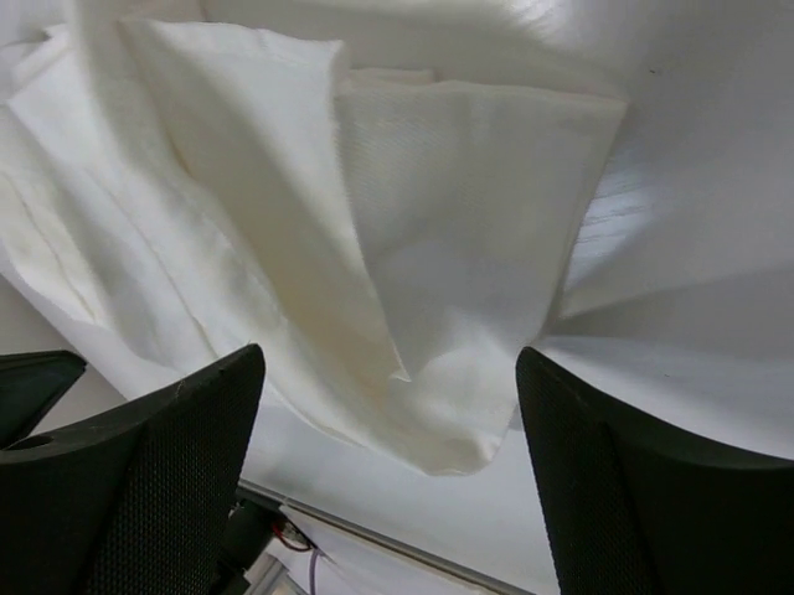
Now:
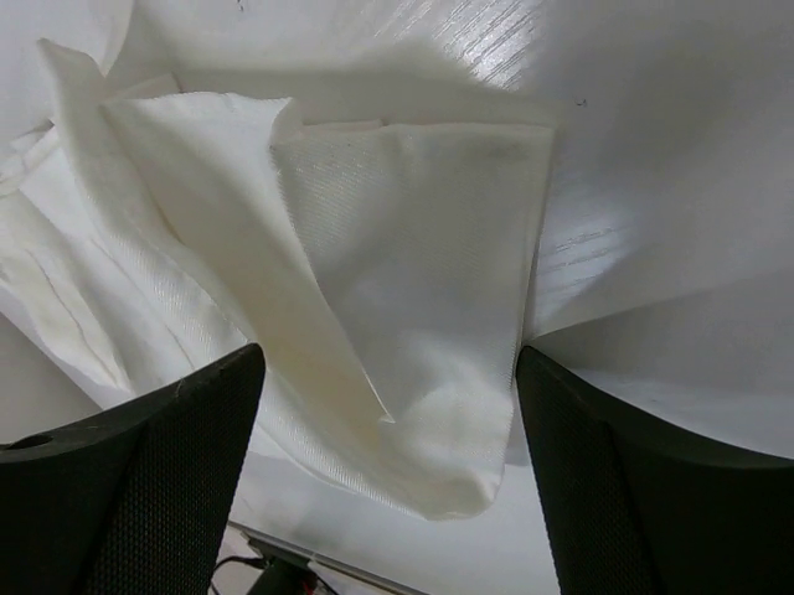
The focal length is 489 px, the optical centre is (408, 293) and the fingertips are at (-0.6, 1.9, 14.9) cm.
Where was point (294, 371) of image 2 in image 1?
[307, 323]
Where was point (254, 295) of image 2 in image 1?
[268, 242]
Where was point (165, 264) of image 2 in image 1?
[184, 203]
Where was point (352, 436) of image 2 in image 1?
[358, 390]
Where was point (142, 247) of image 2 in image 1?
[159, 182]
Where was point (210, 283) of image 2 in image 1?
[226, 225]
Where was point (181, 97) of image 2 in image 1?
[206, 26]
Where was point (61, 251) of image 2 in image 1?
[46, 177]
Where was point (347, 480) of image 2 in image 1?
[350, 431]
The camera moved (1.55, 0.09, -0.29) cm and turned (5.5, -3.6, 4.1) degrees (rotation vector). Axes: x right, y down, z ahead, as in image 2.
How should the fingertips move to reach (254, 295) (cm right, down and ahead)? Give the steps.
Same point in image 1: (268, 242)
Lens distortion: small
Without the rotation = (268, 242) rotated by (-5.5, 3.6, -4.1) degrees = (300, 298)
Shift in x = 300 - 254 = 46 px
Pixels from centre = 300 - 408 = -108 px
Depth = (focal length · move right - pixels from centre · move ahead) / shift = (489 · 1.55 - (-108) · (-0.29)) / 46 = (757.95 - 31.32) / 46 = 726.63 / 46 = 15.8 cm
Right of the camera = (x - centre x) · depth / focal length = (254 - 408) · 15.8 / 489 = -5.0 cm
Down from the camera = (y - centre y) · depth / focal length = (295 - 293) · 15.8 / 489 = 0.1 cm
From the fingertips = (right, down, depth) - fingertips = (-5.0, 0.1, 15.8) - (-0.6, 1.9, 14.9) = (-4.4, -1.8, 0.9) cm
Between the fingers? no
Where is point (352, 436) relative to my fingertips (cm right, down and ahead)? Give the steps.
Same point in image 1: (358, 390)
Lens distortion: small
Without the rotation = (358, 390) rotated by (-5.5, 3.6, -4.1) degrees = (397, 442)
Shift in x = 397 - 352 = 45 px
Pixels from centre = 397 - 408 = -11 px
Depth = (focal length · move right - pixels from centre · move ahead) / shift = (489 · 1.55 - (-11) · (-0.29)) / 45 = (757.95 - 3.19) / 45 = 754.76 / 45 = 16.8 cm
Right of the camera = (x - centre x) · depth / focal length = (352 - 408) · 16.8 / 489 = -1.9 cm
Down from the camera = (y - centre y) · depth / focal length = (436 - 293) · 16.8 / 489 = 4.9 cm
From the fingertips = (right, down, depth) - fingertips = (-1.9, 4.9, 16.8) - (-0.6, 1.9, 14.9) = (-1.3, 3.0, 1.9) cm
Between the fingers? no
